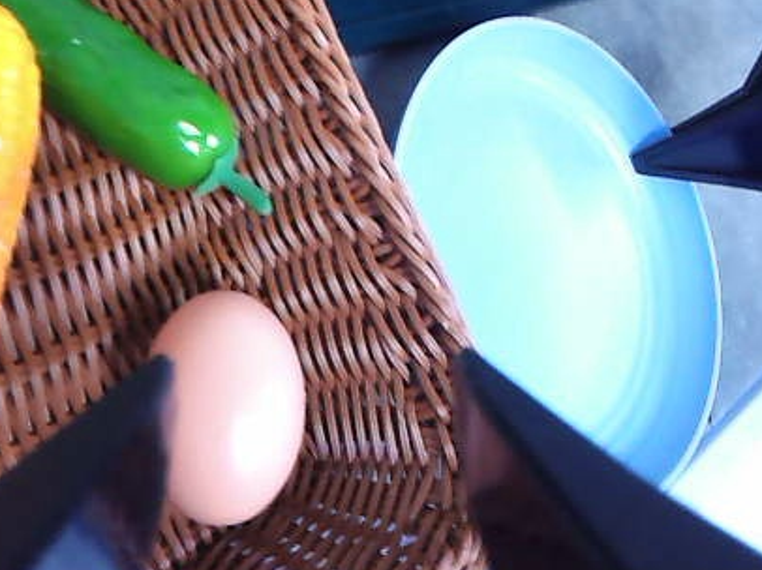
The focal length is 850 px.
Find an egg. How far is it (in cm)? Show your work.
Location: (237, 404)
Opposite edges: (218, 291), (245, 520)
Apparent size = √((245 − 218)² + (520 − 291)²) = 231 px
Physical size ≈ 5.9 cm
Depth = focal length × physical size ÷ apparent size = 850 × 5.9 ÷ 231 = 21.7 cm
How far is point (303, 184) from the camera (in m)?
0.258
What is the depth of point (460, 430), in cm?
11.3
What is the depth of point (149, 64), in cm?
23.7
